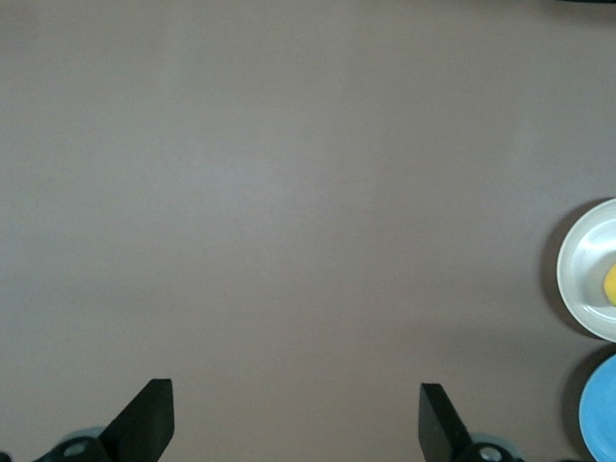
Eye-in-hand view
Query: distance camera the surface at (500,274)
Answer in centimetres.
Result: 57.3 cm
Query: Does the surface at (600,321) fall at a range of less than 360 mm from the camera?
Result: no
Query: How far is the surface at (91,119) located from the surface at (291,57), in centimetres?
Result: 31.8 cm
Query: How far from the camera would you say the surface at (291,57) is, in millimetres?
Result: 610 mm
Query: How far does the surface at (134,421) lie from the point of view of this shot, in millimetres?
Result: 124 mm
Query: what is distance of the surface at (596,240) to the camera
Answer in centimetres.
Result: 54.6 cm
